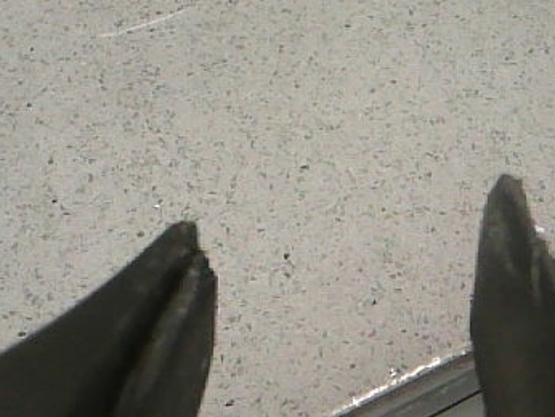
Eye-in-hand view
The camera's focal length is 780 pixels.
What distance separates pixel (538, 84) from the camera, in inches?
13.9 in
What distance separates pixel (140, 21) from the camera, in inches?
15.1 in
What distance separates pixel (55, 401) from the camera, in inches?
3.0 in
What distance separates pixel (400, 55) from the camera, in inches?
14.4 in
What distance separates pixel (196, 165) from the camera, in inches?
13.6 in
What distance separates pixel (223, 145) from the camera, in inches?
13.7 in
